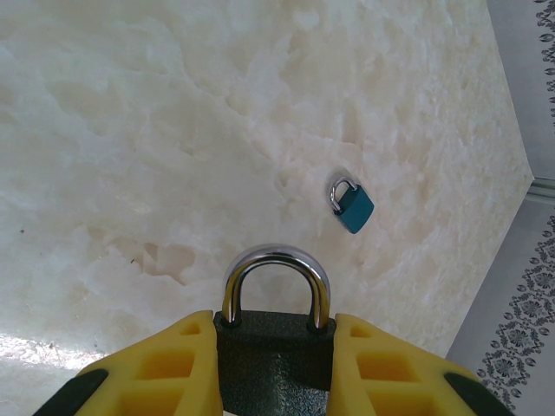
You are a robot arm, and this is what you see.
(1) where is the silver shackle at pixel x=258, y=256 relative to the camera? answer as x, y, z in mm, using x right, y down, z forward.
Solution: (-3, 11, 81)
